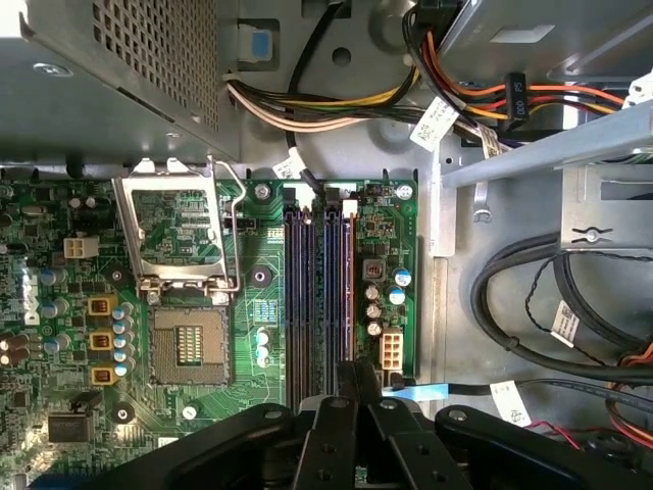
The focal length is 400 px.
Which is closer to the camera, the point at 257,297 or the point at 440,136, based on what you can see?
the point at 440,136

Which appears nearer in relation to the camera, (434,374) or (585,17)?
(585,17)

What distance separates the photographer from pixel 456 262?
224mm

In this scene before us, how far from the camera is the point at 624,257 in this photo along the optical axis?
0.552 ft

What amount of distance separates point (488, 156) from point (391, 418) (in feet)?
0.373

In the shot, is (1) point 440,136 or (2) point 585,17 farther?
(1) point 440,136

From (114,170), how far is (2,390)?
133mm

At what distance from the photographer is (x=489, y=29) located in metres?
0.139

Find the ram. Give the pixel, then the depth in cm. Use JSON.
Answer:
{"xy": [347, 296], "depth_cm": 19.8}

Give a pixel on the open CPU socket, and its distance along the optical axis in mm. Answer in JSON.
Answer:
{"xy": [189, 348], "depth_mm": 212}

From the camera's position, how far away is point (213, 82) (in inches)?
6.58

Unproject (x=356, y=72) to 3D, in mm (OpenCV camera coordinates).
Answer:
(15, -93, 211)

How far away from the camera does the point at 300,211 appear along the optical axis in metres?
0.193

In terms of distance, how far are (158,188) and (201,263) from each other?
4.5 cm

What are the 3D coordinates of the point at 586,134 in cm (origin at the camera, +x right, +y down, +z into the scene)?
(5.8, -2.6, 9.0)

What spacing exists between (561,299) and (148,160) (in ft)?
0.738

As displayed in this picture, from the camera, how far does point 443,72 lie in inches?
6.48

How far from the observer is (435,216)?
8.41 inches

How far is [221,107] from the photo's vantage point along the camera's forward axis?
0.179m
